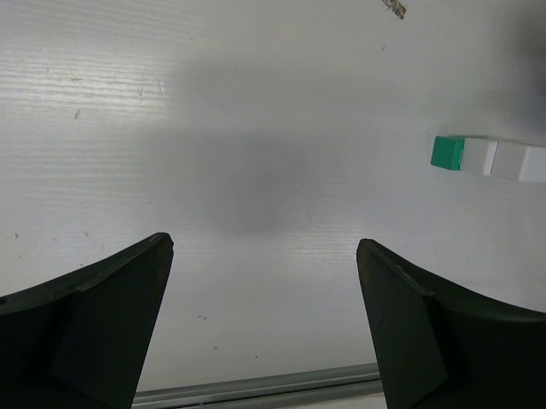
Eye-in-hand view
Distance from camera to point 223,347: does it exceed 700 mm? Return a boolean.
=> false
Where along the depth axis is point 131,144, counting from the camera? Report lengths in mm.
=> roughly 281 mm
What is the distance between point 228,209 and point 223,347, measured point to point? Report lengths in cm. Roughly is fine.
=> roughly 15 cm
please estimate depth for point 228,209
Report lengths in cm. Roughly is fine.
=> roughly 32 cm
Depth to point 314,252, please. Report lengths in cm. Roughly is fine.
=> roughly 35 cm
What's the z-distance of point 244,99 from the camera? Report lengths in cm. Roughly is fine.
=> roughly 29 cm
